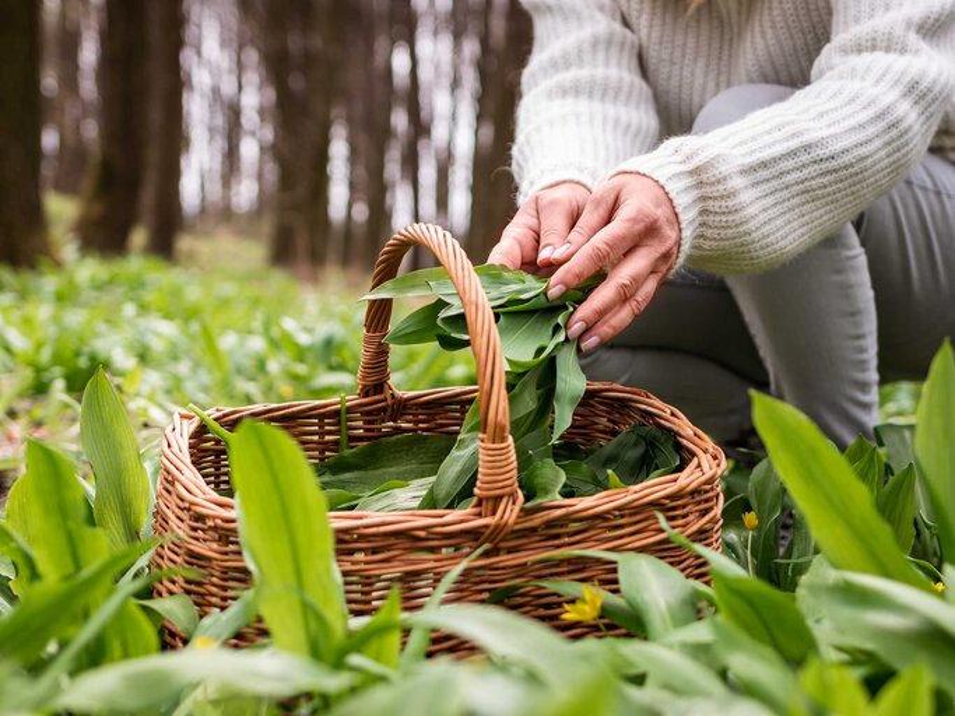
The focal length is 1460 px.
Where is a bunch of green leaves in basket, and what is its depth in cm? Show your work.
Position in the image: (527, 403)
Opposite edges: (318, 467), (673, 437)
Span in the image = √((673 − 318)² + (467 − 437)²) = 356 px
Real span ≈ 27.2 cm
Depth = focal length × real span / span in the image = 1460 × 27.2 / 356 = 111.6 cm
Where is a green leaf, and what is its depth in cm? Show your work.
Position in the image: (288, 541)
Opposite edges: (252, 421), (322, 659)
Span in the image = √((322 − 252)² + (659 − 421)²) = 248 px
Real span ≈ 14.8 cm
Depth = focal length × real span / span in the image = 1460 × 14.8 / 248 = 87.1 cm
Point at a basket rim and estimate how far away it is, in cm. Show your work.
Position in the image: (441, 516)
Opposite edges: (164, 466), (722, 466)
Span in the image = 722 − 164 = 558 px
Real span ≈ 37.6 cm
Depth = focal length × real span / span in the image = 1460 × 37.6 / 558 = 98.4 cm
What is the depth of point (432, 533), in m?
0.935
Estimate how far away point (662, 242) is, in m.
1.109
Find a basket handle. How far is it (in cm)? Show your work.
Position in the image: (487, 364)
Opposite edges: (400, 232), (512, 526)
Span in the image = √((512 − 400)² + (526 − 232)²) = 315 px
Real span ≈ 20.4 cm
Depth = focal length × real span / span in the image = 1460 × 20.4 / 315 = 94.6 cm
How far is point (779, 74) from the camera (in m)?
1.485
